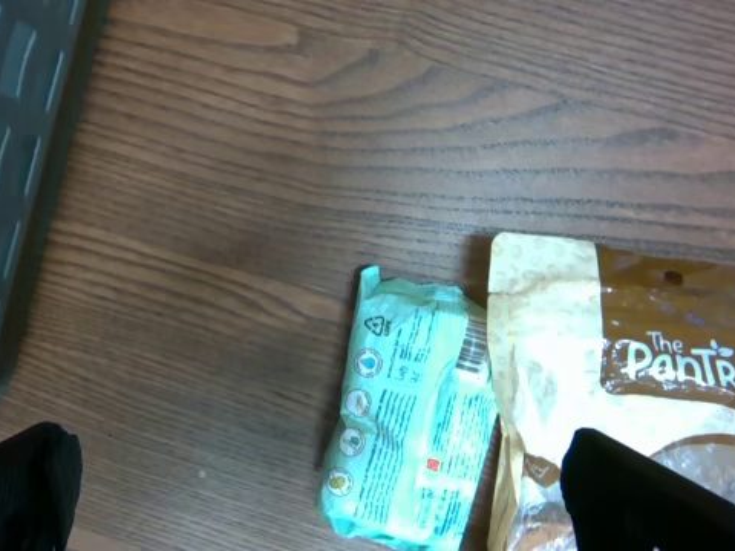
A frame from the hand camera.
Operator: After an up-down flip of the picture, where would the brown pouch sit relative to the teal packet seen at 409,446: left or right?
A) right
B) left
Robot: A
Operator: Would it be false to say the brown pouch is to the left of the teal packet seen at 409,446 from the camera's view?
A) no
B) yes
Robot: B
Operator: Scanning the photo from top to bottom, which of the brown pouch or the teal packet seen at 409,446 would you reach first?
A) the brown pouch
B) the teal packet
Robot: A
